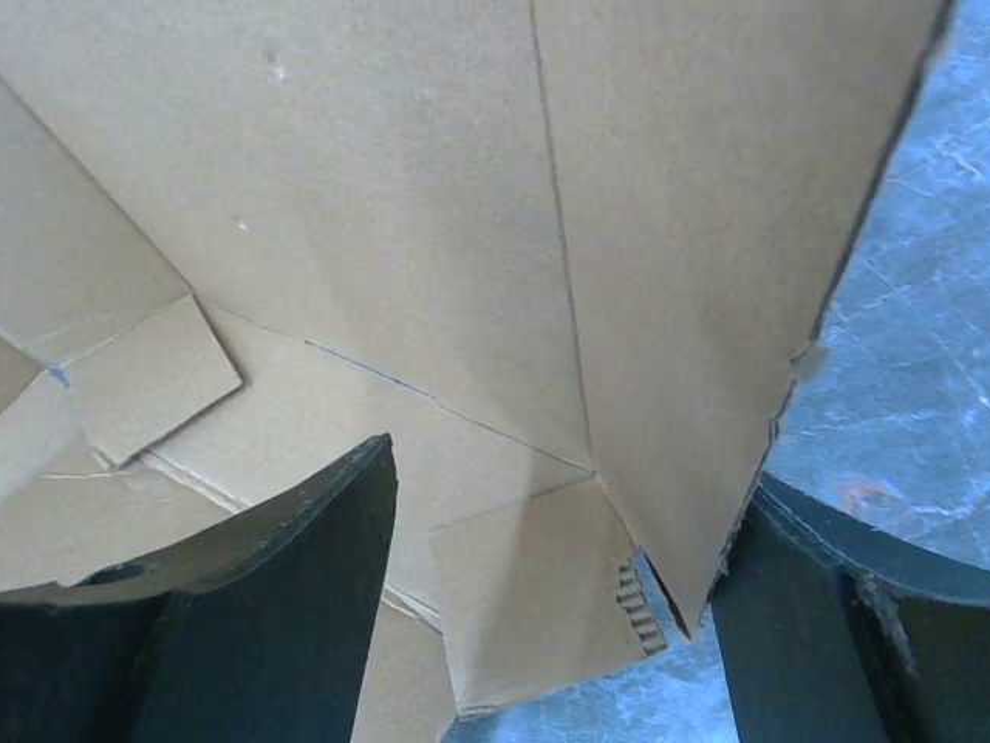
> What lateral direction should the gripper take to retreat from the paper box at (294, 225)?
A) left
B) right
B
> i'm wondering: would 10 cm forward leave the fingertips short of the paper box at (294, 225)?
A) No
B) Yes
A
